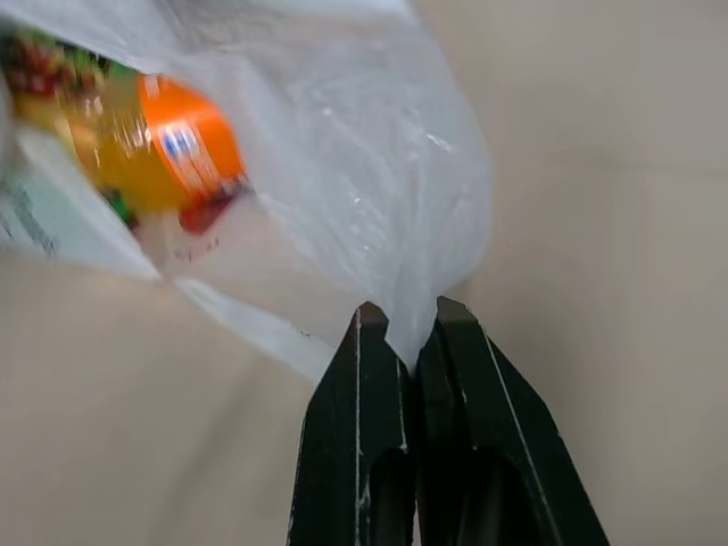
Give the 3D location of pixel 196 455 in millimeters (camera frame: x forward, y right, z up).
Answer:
(134, -48, -55)

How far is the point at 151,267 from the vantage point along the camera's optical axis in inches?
6.51

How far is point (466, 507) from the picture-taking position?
2.42 inches

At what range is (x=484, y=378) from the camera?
0.065m

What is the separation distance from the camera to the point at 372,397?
62 millimetres

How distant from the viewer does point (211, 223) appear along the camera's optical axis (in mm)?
166

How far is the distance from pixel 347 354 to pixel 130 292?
13.2 cm

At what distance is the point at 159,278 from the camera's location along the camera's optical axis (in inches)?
6.50

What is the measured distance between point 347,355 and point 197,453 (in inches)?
3.56

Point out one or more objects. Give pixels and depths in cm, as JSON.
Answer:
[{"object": "orange packet", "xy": [158, 143], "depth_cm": 15.4}]

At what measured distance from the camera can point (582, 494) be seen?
0.055 meters

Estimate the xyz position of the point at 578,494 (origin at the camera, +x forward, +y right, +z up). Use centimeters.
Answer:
(5.5, 2.8, -2.8)

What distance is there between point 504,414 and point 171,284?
13.5 cm

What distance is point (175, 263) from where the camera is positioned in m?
0.164
